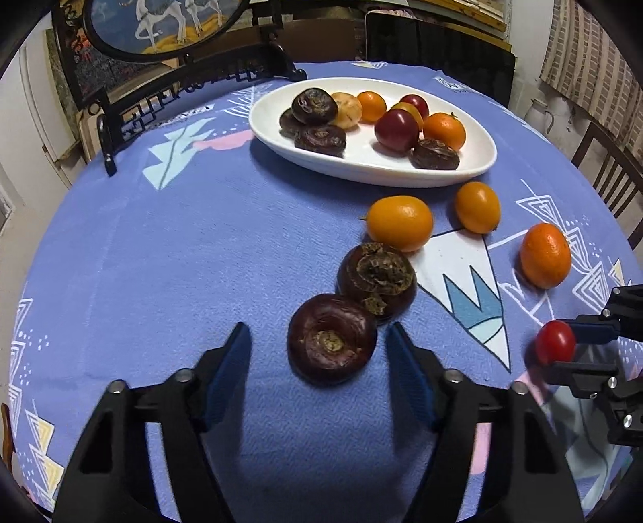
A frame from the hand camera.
d(the surface at (154, 359), the surface at (413, 248)) (inches): 6.6
the surface at (417, 388) depth estimate (inches): 3.0
estimated 3D distance, the surface at (336, 341) to the patterned blue tablecloth at pixel (168, 250) (inches): 5.5
